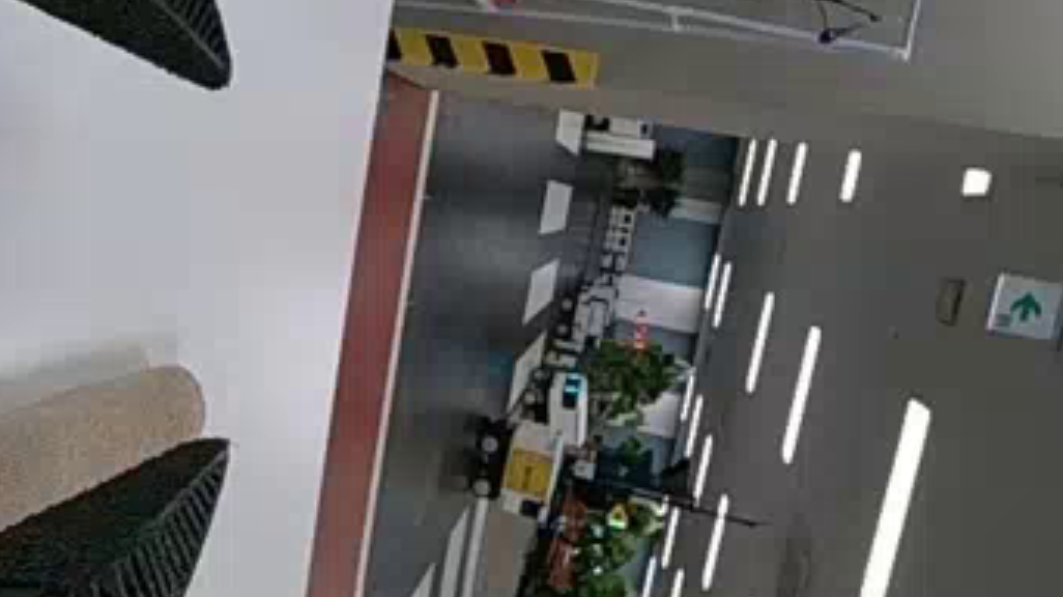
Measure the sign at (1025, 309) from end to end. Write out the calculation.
Real size ≈ 23.0 cm
Endpoints: (1020, 337), (1032, 279)
Size in pixels = √((1032 − 1020)² + (337 − 279)²) = 59 px
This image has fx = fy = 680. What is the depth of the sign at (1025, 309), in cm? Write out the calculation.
Distance = focal length × real size / size in pixels = 680 × 23.0 / 59 = 265.1 cm
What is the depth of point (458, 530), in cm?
554.3
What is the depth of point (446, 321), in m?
4.059
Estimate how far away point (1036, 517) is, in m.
2.575
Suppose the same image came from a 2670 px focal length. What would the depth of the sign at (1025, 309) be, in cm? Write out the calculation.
Distance = focal length × real size / size in pixels = 2670 × 23.0 / 59 = 1040.8 cm
